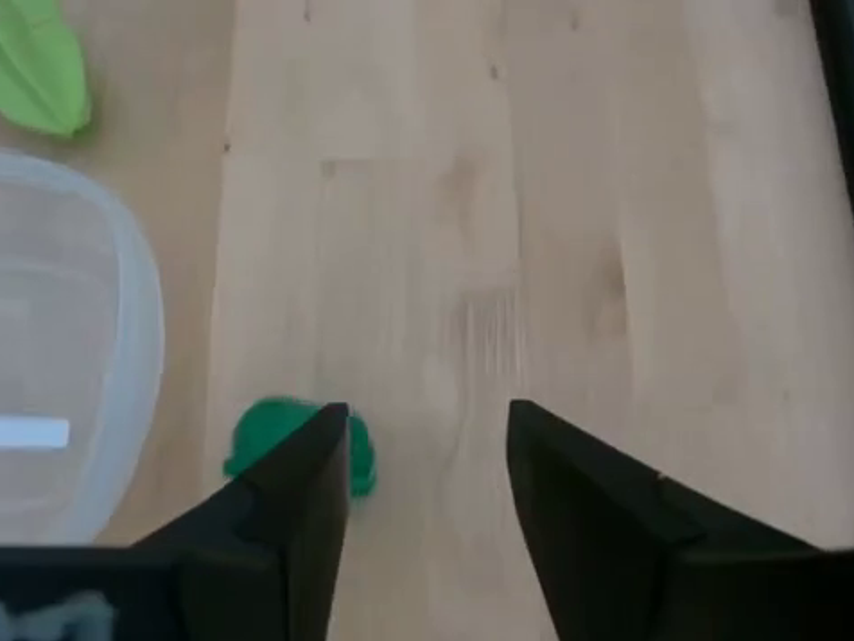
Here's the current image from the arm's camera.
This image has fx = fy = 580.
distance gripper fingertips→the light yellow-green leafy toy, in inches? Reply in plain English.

The light yellow-green leafy toy sits 10.8 inches from the gripper's fingertips.

